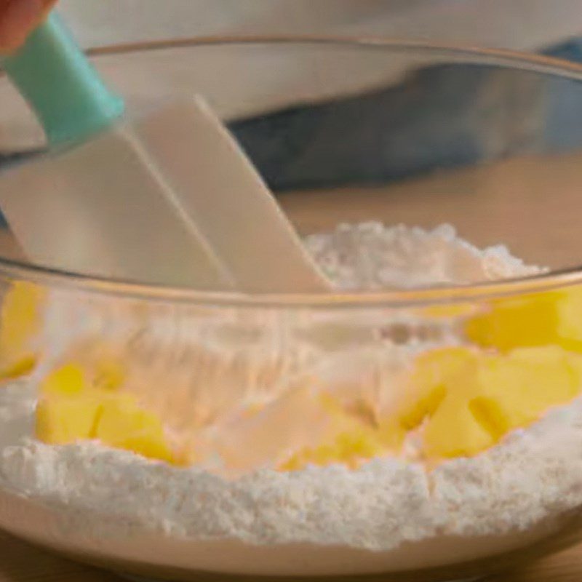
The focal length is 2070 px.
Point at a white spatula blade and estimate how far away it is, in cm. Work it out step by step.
Position in the image: (228, 199)
Edges: (160, 110), (297, 291)
Apparent span = √((297 − 160)² + (291 − 110)²) = 227 px
Real span ≈ 6.4 cm
Distance from the camera = focal length × real span ÷ apparent span = 2070 × 6.4 ÷ 227 = 58.4 cm
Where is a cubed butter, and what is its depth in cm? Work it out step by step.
Position in the image: (132, 428)
Edges: (100, 409), (172, 457)
Apparent span = √((172 − 100)² + (457 − 409)²) = 87 px
Real span ≈ 2.1 cm
Distance from the camera = focal length × real span ÷ apparent span = 2070 × 2.1 ÷ 87 = 50.0 cm
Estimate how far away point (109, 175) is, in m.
0.553
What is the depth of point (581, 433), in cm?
48.8
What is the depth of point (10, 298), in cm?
49.0
